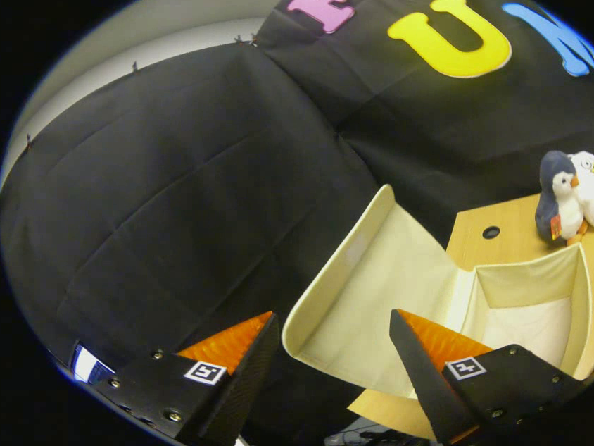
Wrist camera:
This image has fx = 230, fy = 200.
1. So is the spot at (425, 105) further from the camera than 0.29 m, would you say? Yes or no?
Yes.
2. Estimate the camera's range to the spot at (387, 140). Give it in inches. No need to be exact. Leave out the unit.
30
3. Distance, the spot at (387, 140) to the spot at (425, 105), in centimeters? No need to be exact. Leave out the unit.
23
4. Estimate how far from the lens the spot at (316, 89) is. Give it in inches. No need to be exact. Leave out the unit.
31
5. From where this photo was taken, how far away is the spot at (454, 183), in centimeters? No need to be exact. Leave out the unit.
67
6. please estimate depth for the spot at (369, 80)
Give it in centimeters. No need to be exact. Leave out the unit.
61
